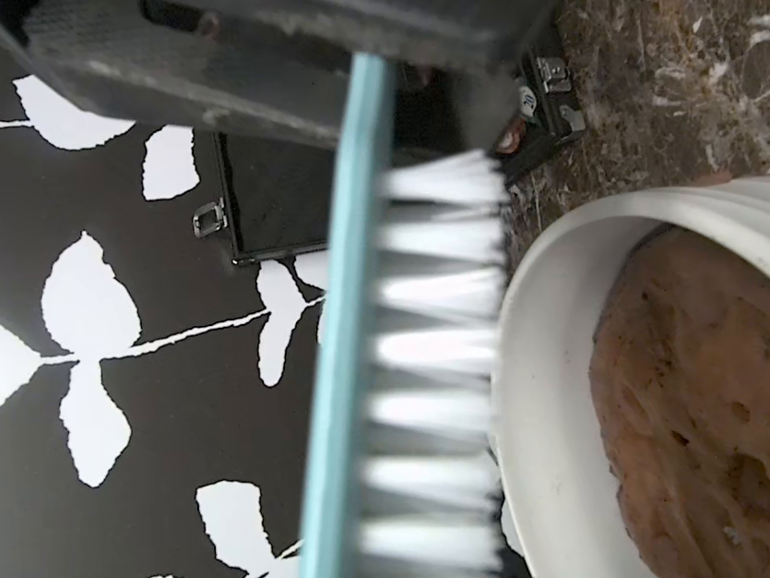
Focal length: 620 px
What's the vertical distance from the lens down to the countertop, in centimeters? 32.5 centimetres
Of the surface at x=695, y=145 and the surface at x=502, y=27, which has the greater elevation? The surface at x=502, y=27
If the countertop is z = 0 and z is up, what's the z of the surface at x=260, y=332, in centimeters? 22.3 centimetres
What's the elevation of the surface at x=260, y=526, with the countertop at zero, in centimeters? 25.3 centimetres
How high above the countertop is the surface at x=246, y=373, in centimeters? 24.2 centimetres
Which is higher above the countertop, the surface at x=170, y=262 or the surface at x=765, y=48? The surface at x=170, y=262
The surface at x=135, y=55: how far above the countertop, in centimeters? 32.0 centimetres
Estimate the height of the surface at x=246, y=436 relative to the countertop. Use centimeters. 25.1 centimetres
